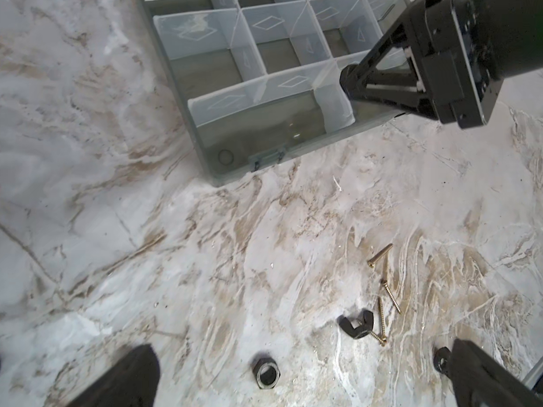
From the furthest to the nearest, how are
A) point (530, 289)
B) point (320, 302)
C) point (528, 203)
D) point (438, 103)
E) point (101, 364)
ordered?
point (528, 203)
point (530, 289)
point (320, 302)
point (101, 364)
point (438, 103)

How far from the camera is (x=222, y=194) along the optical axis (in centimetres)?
29.2

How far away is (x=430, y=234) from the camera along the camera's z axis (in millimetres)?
345

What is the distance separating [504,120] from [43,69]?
1.873 ft

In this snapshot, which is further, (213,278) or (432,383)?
(432,383)

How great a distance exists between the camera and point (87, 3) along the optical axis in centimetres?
29.1

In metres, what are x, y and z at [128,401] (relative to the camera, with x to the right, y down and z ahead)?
(-0.037, 0.049, 0.085)

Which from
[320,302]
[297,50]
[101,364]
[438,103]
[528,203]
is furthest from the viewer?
[528,203]

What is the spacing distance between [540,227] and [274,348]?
0.423 metres

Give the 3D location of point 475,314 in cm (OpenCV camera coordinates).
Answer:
(25.3, 12.8, 34.2)

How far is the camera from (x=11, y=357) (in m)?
0.237

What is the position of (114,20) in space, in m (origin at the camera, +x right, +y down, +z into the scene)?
(-0.145, -0.161, 0.294)

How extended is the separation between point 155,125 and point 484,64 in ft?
0.862

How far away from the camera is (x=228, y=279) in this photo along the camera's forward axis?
0.281m

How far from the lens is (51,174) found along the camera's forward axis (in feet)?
0.859

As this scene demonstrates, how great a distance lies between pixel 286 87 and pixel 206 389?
0.266 meters

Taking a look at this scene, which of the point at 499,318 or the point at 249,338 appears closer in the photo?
the point at 249,338

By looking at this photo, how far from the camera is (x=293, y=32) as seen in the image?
324 millimetres

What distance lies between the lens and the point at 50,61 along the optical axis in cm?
27.5

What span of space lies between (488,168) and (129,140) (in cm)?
44.9

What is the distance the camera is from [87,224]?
0.262 meters

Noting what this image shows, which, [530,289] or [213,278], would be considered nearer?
[213,278]

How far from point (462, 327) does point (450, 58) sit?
0.319 m
